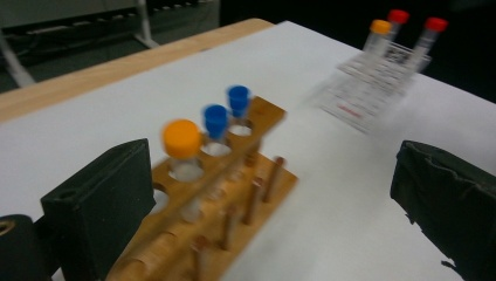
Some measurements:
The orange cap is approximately 2.1 cm in width.
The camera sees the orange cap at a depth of 13.6 cm.
